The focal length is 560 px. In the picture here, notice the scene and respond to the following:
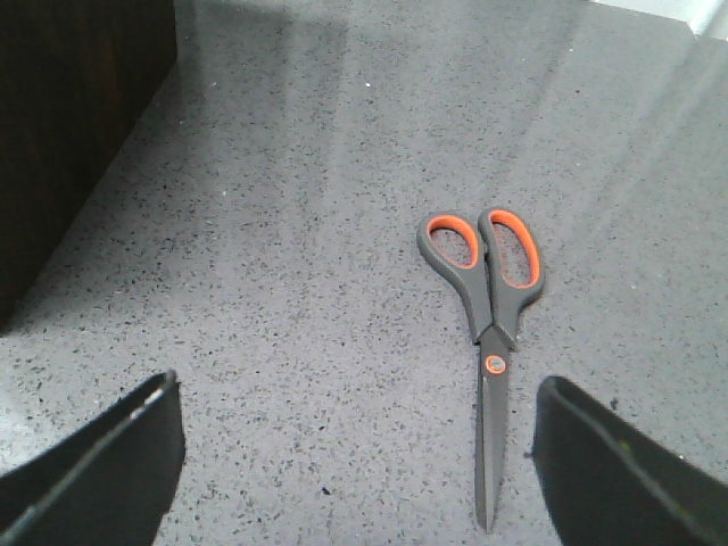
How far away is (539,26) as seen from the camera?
0.57m

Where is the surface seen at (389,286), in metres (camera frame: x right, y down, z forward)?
(0.012, 0.015, 0.324)

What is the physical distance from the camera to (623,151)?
452 mm

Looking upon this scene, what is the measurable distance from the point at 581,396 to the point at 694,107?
518mm

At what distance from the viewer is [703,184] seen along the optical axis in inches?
17.37

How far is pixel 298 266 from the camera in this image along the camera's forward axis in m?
0.32

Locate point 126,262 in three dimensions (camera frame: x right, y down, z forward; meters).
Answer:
(-0.130, 0.001, 0.302)

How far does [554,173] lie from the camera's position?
16.45 inches

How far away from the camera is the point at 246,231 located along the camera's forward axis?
1.088 feet

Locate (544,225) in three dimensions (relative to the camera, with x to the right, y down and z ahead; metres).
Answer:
(0.119, -0.024, 0.379)

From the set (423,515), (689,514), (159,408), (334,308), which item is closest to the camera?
(689,514)

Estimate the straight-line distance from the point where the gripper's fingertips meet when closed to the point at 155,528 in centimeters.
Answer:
4.6

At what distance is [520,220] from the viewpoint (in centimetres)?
36.3

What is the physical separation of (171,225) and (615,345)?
0.27 metres

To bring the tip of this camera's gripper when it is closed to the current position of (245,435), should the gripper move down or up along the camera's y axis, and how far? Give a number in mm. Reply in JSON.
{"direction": "down", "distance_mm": 48}

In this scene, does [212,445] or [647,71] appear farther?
[647,71]

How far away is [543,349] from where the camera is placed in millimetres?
313

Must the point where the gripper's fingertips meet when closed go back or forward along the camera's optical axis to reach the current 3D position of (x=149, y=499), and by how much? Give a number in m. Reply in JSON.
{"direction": "back", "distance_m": 0.030}

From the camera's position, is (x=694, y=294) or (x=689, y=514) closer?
(x=689, y=514)

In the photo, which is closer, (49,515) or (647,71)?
(49,515)

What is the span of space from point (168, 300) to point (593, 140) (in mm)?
350

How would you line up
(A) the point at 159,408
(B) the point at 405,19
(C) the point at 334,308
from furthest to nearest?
(B) the point at 405,19
(C) the point at 334,308
(A) the point at 159,408

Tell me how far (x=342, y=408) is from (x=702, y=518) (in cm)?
21.6

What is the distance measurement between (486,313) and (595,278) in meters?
0.09

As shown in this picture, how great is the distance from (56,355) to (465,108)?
33.9 cm

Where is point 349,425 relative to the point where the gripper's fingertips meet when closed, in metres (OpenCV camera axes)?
(-0.010, 0.047, 0.149)

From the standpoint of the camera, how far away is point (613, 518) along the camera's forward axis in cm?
7.7
